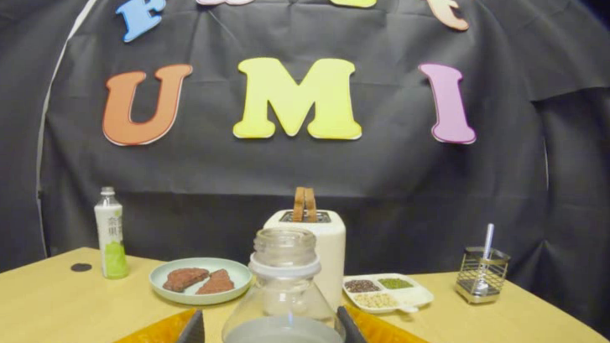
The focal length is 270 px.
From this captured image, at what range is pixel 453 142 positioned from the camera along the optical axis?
0.69 meters

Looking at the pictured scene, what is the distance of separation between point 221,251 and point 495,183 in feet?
2.72

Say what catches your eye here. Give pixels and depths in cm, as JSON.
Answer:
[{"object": "open bottle", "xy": [284, 293], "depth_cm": 10.5}]

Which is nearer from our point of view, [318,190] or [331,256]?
[331,256]

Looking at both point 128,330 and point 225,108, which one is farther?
point 225,108

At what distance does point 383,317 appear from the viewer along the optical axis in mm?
352

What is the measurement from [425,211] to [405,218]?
0.208 feet

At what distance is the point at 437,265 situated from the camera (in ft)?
2.13

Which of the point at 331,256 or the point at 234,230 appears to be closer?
the point at 331,256

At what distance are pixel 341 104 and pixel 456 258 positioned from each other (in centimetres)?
59.0

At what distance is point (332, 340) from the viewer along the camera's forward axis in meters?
0.09

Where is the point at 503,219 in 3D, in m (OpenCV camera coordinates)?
(0.624, 0.138, 0.657)

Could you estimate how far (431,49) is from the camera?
73.3 cm

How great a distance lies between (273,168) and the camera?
26.66 inches

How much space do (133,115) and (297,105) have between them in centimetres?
49.4

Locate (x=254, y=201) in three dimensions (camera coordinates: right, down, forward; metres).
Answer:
(-0.125, 0.085, 0.661)

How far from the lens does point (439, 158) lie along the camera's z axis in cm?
68.1

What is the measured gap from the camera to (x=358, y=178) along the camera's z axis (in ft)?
2.21
